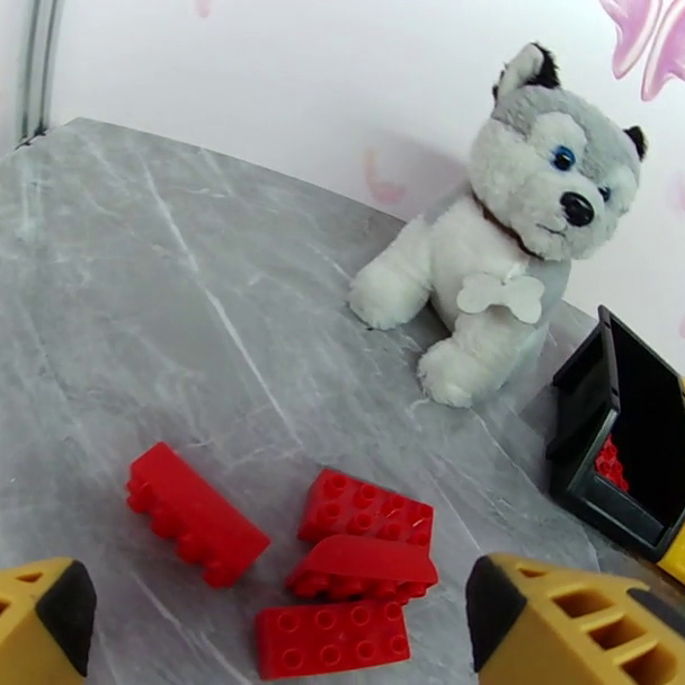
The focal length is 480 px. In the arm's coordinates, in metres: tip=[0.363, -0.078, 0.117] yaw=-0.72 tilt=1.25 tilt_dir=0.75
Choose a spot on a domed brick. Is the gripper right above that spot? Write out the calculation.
Domed brick: at (363, 566)
Spot straight below the gripper: (209, 645)
Gap right in the picture ≈ 0.058 m
Gap up in the picture ≈ 0.034 m
Picture right, in the arm's axes = (cos(yaw), sin(yaw)) = (cos(-0.72), sin(-0.72)) = (0.752, -0.659)
Picture up, in the arm's axes = (-sin(yaw), cos(yaw)) = (0.659, 0.752)
Move = gap right · picture right + gap up · picture up = 0.058 · (0.752, -0.659) + 0.034 · (0.659, 0.752) = (0.066, -0.013) m
New position = tip + move = (0.363, -0.078) + (0.066, -0.013) = (0.429, -0.091) m
Length of the move = √(0.066² + (-0.013)²) = 0.067 m
Lined up (within 0.02 m)? 0.067 ≥ 0.02, so no
